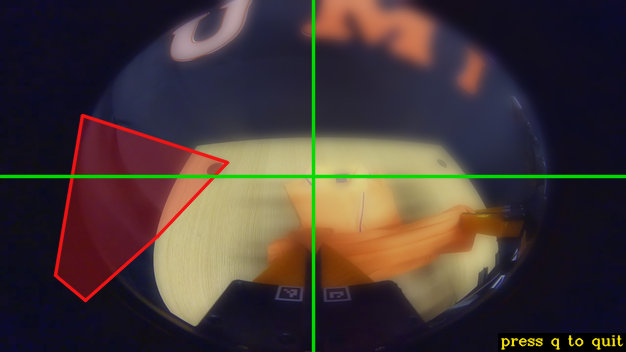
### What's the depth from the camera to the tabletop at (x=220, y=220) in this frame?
The tabletop at (x=220, y=220) sits about 12.2 inches away.

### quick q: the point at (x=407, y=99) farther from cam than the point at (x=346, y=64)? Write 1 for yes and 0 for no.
1

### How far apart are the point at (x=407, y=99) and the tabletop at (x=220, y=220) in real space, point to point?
approx 24.3 inches

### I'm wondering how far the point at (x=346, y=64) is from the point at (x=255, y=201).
The distance is about 17.5 inches.

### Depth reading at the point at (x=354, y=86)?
12.7 inches, roughly.

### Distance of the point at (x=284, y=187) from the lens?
The point at (x=284, y=187) sits about 15.5 inches away.

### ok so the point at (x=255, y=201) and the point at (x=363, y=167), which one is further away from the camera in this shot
I think the point at (x=363, y=167).

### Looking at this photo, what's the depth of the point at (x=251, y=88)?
13.3 inches from the camera.

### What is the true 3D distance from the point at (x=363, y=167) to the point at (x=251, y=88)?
My estimate is 16.2 inches.

